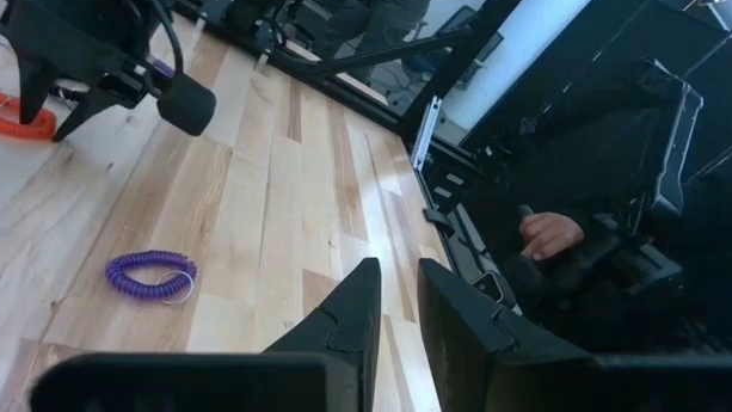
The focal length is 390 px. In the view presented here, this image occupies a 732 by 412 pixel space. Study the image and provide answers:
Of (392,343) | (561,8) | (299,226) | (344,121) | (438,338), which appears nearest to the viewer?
(438,338)

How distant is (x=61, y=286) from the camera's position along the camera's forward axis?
0.244 metres

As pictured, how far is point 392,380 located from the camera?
0.348m

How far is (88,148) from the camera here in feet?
1.087

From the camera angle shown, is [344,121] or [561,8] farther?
[561,8]

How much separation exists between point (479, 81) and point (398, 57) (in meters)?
2.988

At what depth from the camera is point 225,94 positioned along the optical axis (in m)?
0.525

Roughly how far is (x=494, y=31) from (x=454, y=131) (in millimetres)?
2873

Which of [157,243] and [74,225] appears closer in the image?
[74,225]

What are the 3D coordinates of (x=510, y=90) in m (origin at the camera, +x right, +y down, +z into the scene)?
(1.087, -0.872, 2.911)

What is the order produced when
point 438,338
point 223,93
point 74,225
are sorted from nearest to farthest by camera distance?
point 438,338 → point 74,225 → point 223,93

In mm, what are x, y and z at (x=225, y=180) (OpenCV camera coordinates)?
(-147, -26, 404)

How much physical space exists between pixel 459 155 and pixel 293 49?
430 millimetres

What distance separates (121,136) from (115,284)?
0.169 meters

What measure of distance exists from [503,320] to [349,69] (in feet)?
2.314

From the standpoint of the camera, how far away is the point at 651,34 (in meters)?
2.047

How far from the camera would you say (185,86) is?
0.321 m

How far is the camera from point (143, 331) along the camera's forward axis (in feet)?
0.832

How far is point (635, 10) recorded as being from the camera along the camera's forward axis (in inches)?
86.27

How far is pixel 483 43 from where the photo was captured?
27.57 inches

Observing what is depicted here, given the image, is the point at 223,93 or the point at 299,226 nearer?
the point at 299,226

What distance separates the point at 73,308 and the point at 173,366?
267 mm

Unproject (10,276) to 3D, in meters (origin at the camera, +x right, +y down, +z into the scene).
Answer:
(-0.216, 0.043, 0.231)
